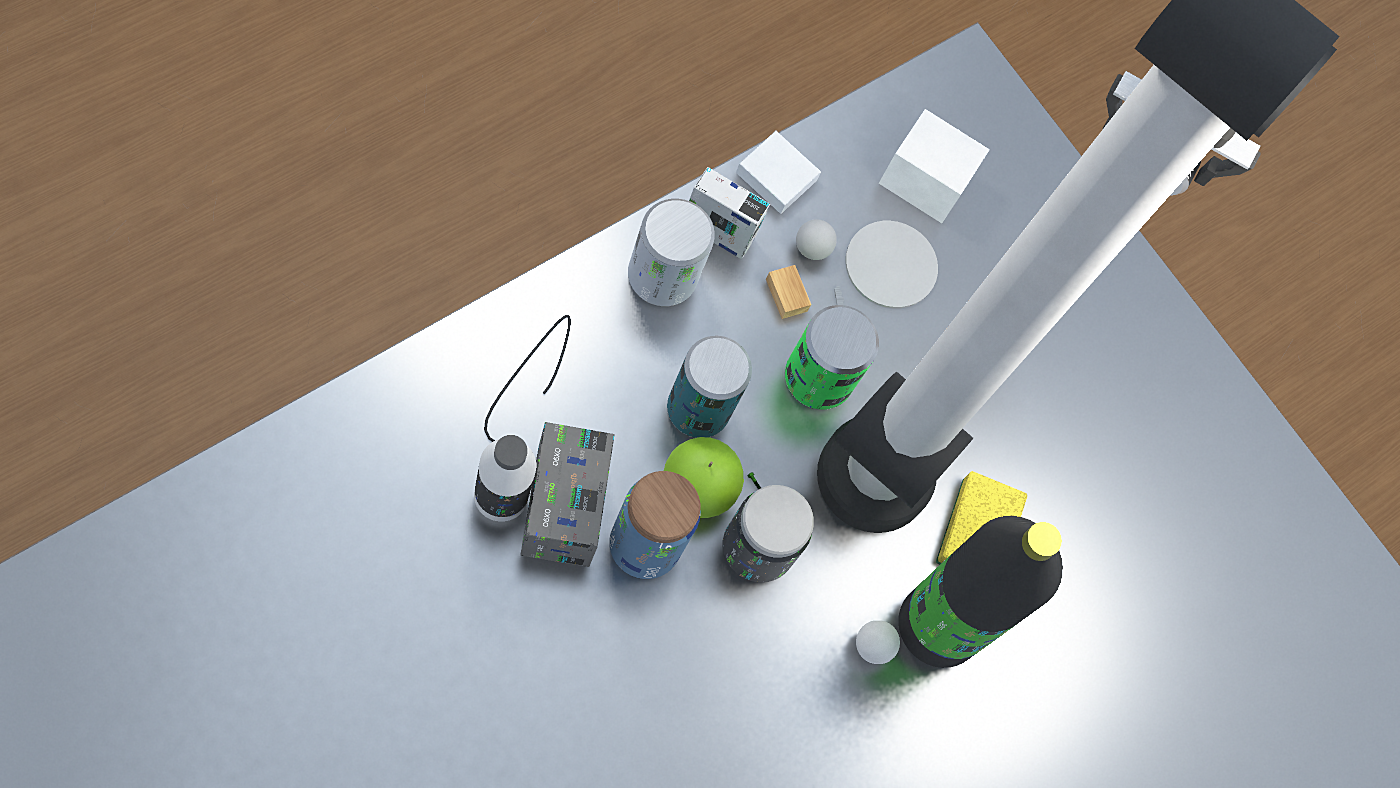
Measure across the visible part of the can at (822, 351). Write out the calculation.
Physical span ≈ 7.1 cm
Edge pixels: (801, 337), (861, 377)
Apparent span = √((861 − 801)² + (377 − 337)²) = 72 px
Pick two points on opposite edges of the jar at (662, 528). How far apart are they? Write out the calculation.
Physical span ≈ 6.9 cm
Edge pixels: (621, 508), (688, 541)
Apparent span = √((688 − 621)² + (541 − 508)²) = 75 px
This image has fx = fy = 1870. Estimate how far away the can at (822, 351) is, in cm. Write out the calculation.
Distance from the camera = focal length × physical span ÷ apparent span = 1870 × 7.1 ÷ 72 = 184.4 cm
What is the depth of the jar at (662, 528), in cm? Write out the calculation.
Distance from the camera = focal length × physical span ÷ apparent span = 1870 × 6.9 ÷ 75 = 172.0 cm
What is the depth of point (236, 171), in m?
2.725
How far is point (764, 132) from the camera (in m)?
2.892
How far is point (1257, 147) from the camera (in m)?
1.633
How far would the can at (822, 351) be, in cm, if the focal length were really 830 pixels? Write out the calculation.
Distance from the camera = focal length × physical span ÷ apparent span = 830 × 7.1 ÷ 72 = 81.8 cm
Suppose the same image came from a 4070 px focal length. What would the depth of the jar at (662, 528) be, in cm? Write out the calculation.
Distance from the camera = focal length × physical span ÷ apparent span = 4070 × 6.9 ÷ 75 = 374.4 cm
